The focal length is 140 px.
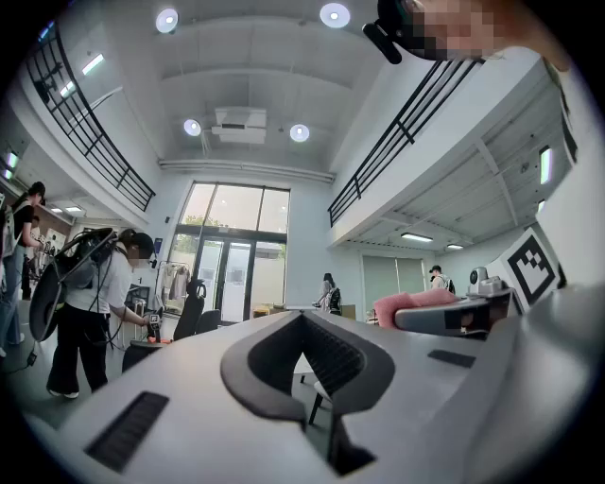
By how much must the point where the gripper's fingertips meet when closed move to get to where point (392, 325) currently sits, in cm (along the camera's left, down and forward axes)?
(-9.9, 4.4, 2.6)

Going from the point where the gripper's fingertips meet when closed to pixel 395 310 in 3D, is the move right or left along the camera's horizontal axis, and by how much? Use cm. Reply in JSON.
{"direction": "right", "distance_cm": 10.2}

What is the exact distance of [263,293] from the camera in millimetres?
3741

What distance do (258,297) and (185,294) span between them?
194.1 centimetres

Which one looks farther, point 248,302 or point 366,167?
point 248,302

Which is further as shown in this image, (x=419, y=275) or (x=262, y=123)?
(x=419, y=275)

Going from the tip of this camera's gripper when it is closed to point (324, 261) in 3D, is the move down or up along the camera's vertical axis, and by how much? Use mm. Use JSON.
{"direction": "down", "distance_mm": 511}

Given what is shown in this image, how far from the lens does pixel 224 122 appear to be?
2703 millimetres

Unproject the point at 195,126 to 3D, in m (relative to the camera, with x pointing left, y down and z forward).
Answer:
(2.874, -3.161, 2.708)

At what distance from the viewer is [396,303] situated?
0.143 m

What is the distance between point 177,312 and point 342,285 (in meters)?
4.760

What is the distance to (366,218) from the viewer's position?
2.585 metres

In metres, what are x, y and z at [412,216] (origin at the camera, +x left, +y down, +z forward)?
(-2.514, -0.567, 2.722)

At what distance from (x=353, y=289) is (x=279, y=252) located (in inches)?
97.45

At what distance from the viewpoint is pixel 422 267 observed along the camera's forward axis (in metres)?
5.079

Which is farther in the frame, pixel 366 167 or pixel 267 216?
pixel 267 216

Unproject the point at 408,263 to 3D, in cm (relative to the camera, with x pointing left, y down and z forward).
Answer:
(-437.2, 86.1, 497.1)

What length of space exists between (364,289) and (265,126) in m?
5.666

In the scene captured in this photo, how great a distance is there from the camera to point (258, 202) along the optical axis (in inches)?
181.31

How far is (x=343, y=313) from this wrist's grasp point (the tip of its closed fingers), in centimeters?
416.2

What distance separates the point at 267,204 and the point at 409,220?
13.424 ft

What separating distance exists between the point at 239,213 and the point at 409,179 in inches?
173.35

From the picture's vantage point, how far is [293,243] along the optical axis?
4120mm

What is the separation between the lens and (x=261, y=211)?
4521 mm

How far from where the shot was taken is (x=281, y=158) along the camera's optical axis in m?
4.695
